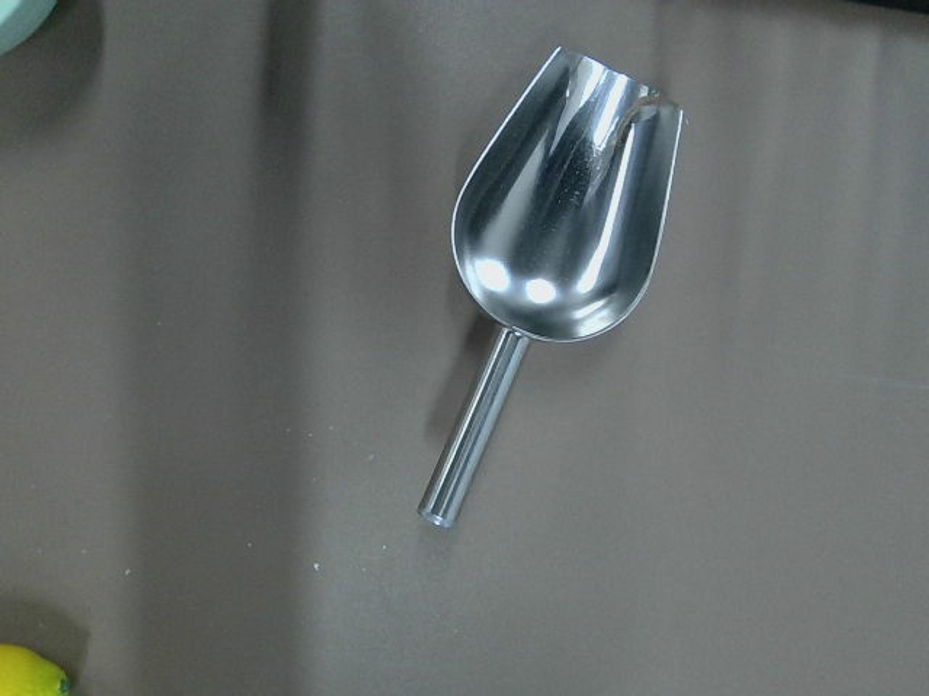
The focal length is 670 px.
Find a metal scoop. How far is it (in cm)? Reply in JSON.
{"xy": [562, 202], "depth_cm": 32.0}
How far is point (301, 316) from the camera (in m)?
0.342
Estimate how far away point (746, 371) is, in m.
0.358
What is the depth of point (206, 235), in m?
0.335
